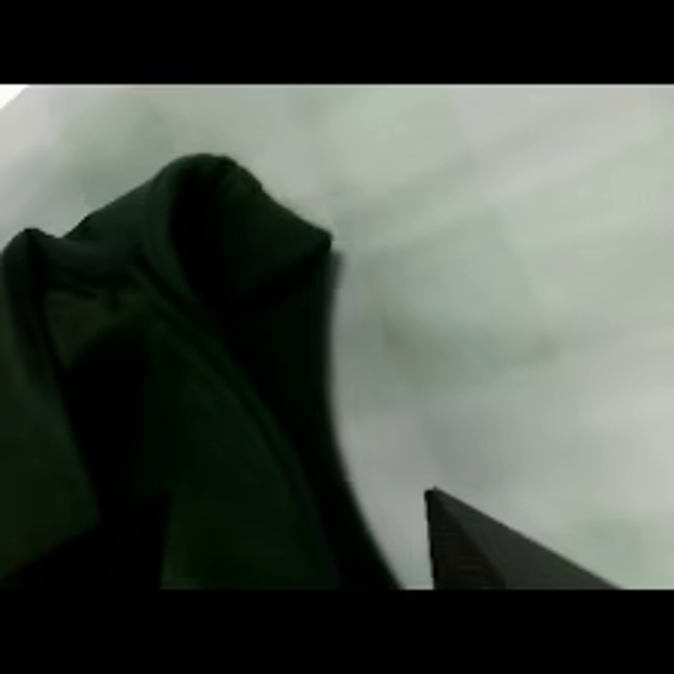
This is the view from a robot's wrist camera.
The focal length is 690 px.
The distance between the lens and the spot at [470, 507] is 7.1 inches.
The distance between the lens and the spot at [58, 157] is 9.2 inches.
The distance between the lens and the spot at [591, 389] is 6.5 inches.
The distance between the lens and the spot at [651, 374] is 6.3 inches.
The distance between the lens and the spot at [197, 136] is 8.2 inches.
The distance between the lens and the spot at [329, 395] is 7.8 inches.
